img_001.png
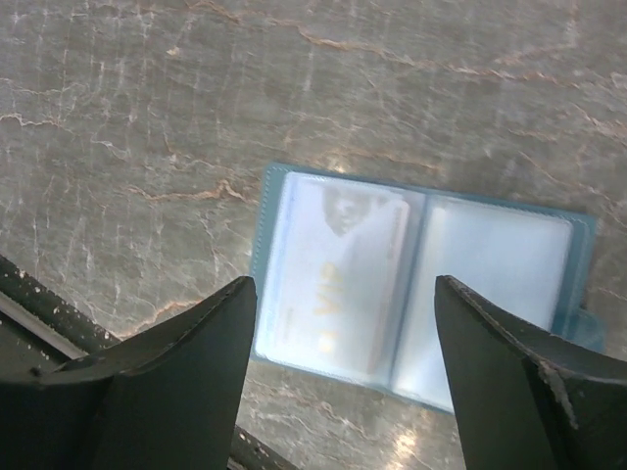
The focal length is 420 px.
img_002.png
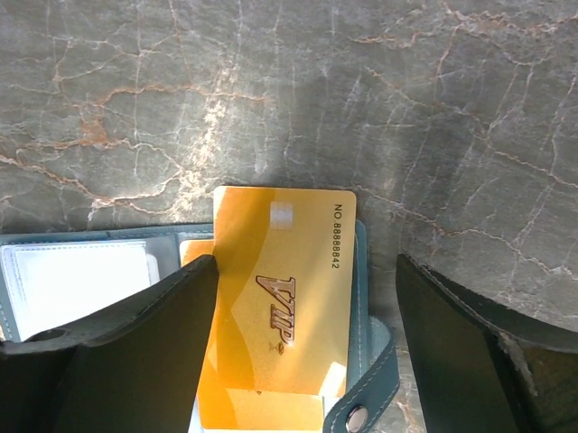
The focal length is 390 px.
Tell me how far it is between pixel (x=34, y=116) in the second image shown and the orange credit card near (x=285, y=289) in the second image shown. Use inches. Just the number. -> 4.6
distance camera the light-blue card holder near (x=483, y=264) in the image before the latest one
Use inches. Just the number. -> 7.1
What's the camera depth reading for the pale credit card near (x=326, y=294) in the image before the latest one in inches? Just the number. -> 8.2
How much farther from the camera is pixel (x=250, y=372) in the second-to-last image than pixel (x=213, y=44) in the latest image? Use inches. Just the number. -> 3.6
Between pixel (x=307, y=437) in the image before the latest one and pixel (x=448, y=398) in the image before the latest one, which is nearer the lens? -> pixel (x=448, y=398) in the image before the latest one
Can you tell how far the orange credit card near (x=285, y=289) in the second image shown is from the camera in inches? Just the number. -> 5.9
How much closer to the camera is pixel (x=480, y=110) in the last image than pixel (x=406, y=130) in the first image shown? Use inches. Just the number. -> 2.8
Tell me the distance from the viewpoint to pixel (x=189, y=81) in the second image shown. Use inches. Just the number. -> 5.7
